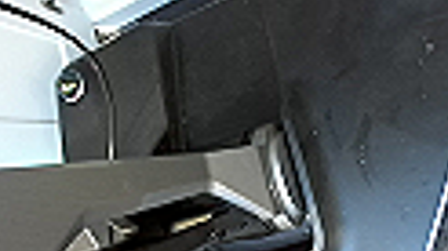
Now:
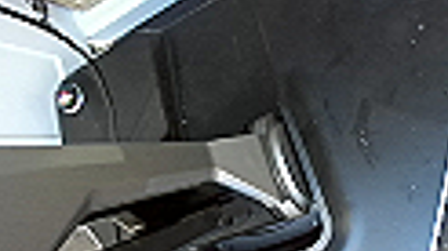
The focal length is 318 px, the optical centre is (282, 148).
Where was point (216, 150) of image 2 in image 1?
[213, 162]
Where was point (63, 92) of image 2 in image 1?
[66, 79]
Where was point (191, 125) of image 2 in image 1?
[191, 125]
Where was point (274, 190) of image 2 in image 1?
[271, 205]
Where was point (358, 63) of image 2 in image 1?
[364, 79]
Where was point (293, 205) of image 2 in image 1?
[286, 219]
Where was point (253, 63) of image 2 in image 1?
[258, 67]
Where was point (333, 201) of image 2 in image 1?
[326, 216]
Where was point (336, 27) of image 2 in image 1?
[345, 39]
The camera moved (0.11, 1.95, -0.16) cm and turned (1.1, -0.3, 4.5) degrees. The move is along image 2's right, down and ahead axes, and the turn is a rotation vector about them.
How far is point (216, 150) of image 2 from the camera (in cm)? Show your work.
In image 1: (213, 162)
Lens distortion: small
With the camera's turn undone = (213, 162) rotated by (-1.1, 0.3, -4.5) degrees = (216, 173)
Disparity in y = 173 − 150 = 23 px
Pixels from centre = 173 − 148 = 25 px
Depth = (focal length × move down − pixels from centre × move ahead) ÷ disparity = (318 × 1.95 − 25 × (-0.16)) ÷ 23 = (620.1 − (-4)) ÷ 23 = 624.1 ÷ 23 = 27.1 cm
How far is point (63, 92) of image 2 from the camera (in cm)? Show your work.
In image 1: (66, 79)
Lens distortion: small
With the camera's turn undone = (66, 79) rotated by (-1.1, 0.3, -4.5) degrees = (65, 103)
Disparity in y = 103 − 92 = 11 px
Pixels from centre = 103 − 148 = -45 px
Depth = (focal length × move down − pixels from centre × move ahead) ÷ disparity = (318 × 1.95 − (-45) × (-0.16)) ÷ 11 = (620.1 − 7.2) ÷ 11 = 612.9 ÷ 11 = 55.7 cm
